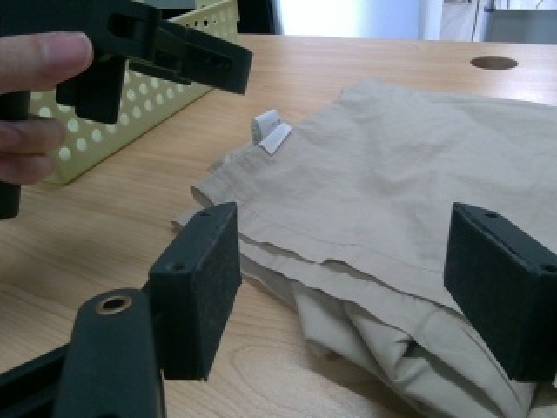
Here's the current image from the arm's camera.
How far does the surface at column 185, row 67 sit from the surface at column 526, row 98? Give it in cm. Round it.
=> 31 cm.
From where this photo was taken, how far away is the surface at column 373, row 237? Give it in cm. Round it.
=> 18 cm.
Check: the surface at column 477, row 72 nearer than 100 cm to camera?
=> Yep.
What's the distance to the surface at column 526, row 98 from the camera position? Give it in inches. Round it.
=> 13 in.
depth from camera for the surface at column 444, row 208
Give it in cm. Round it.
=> 18 cm.
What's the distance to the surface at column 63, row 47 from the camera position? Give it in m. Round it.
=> 0.15 m.
